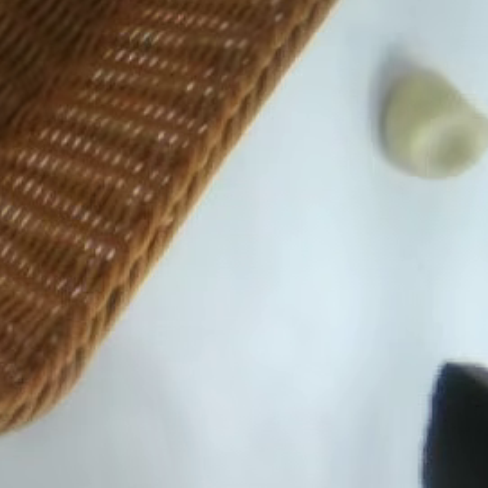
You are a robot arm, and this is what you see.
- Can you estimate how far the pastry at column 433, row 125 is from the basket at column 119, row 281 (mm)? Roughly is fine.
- 279 mm
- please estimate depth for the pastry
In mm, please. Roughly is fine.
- 490 mm
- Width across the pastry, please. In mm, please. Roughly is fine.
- 58 mm
